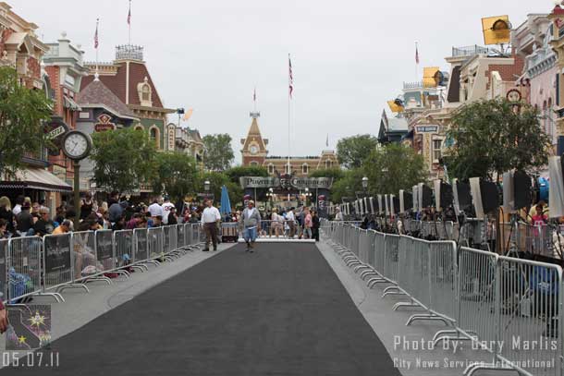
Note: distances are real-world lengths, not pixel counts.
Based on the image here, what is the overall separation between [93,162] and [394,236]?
37.3m

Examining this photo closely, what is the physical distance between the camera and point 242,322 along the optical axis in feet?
38.4

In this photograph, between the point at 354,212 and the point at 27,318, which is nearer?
the point at 27,318

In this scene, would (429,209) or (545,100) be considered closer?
(429,209)

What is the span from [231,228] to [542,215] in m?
24.7

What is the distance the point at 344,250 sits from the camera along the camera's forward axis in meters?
30.0

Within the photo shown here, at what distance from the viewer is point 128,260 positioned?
21266 millimetres

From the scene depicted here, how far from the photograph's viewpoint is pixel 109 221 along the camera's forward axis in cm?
2469

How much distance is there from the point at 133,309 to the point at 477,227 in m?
7.19

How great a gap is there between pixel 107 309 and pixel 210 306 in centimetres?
154

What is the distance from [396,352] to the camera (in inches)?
382

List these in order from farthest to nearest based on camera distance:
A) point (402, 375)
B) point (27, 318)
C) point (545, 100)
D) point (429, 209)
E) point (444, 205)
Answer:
point (545, 100) → point (429, 209) → point (444, 205) → point (27, 318) → point (402, 375)

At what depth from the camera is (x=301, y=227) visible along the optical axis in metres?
48.8

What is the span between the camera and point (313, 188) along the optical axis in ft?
226

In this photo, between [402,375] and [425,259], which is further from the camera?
[425,259]

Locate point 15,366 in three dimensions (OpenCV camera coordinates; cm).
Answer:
(-259, 173, 877)

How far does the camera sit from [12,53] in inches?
1580

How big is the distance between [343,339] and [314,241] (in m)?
33.9

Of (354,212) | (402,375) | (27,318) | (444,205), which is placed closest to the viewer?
(402,375)

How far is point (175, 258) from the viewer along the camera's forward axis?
1105 inches

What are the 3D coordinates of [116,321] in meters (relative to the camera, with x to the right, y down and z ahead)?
(-2.20, 1.78, 12.02)

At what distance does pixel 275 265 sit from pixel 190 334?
44.0 feet

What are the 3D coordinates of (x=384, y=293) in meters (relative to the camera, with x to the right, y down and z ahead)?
(1.76, 1.82, 15.59)
